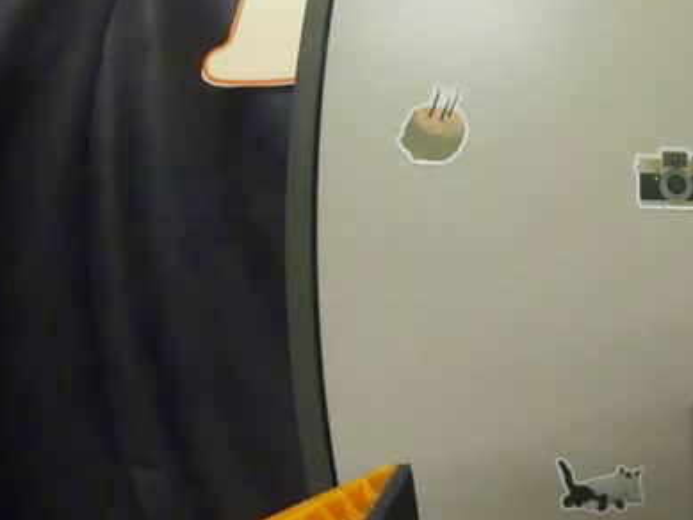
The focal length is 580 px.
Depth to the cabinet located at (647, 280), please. It's about 285 millimeters away.
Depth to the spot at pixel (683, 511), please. It's about 272 millimeters away.
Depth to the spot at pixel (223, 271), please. It's about 755 millimeters away.
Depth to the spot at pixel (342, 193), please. It's about 327 millimeters away.
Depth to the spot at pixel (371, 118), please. It's about 328 millimeters away.
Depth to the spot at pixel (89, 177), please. It's about 695 millimeters away.
